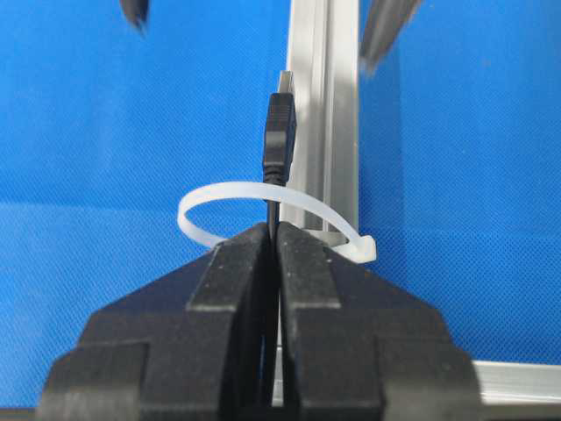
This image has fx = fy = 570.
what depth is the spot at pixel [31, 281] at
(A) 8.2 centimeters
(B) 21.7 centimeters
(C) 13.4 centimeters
B
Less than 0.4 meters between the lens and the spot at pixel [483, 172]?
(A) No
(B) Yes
B
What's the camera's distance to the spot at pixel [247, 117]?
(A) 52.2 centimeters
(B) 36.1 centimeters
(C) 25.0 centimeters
C
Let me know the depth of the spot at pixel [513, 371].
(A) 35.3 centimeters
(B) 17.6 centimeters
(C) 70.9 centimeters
B
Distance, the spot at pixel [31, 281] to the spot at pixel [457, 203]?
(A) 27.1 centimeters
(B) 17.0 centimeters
B
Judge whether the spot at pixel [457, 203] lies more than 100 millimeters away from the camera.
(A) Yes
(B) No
A
